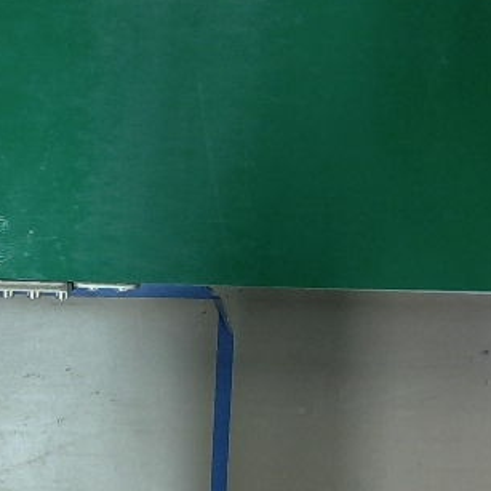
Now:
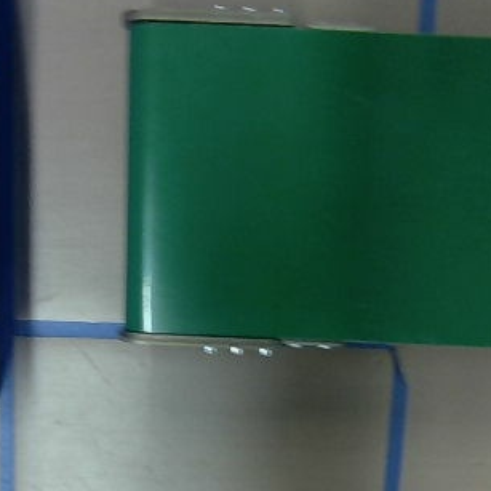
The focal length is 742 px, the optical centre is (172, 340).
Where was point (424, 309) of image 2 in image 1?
[213, 250]
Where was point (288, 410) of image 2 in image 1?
[114, 362]
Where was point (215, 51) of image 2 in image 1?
out of view
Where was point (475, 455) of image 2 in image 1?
[302, 405]
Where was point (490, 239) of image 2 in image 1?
[275, 180]
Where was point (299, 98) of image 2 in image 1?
[79, 39]
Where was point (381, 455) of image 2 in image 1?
[208, 406]
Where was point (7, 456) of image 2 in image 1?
out of view
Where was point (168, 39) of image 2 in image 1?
out of view
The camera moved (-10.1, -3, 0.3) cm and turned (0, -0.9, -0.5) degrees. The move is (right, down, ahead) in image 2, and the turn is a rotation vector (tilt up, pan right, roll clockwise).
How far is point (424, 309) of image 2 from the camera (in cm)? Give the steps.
In image 1: (213, 250)
Lens distortion: small
With the camera's turn undone = (213, 250) rotated by (0, 0.9, 0.5) degrees = (225, 250)
Disparity in x = 225 - 424 = -199 px
Pixels from centre = 225 - 172 = 53 px
Depth = (focal length × move right - pixels from centre × move ahead) / disparity = (742 × (-10.1) - 53 × 0.3) / (-199) = (-7494.2 - 15.9) / (-199) = -7510.1 / (-199) = 37.7 cm
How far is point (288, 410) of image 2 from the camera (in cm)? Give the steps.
In image 1: (114, 362)
Lens distortion: small
With the camera's turn undone = (114, 362) rotated by (0, 0.9, 0.5) degrees = (126, 362)
Disparity in x = 126 - 288 = -162 px
Pixels from centre = 126 - 172 = -46 px
Depth = (focal length × move right - pixels from centre × move ahead) / disparity = (742 × (-10.1) - (-46) × 0.3) / (-162) = (-7494.2 - (-13.8)) / (-162) = -7480.4 / (-162) = 46.2 cm
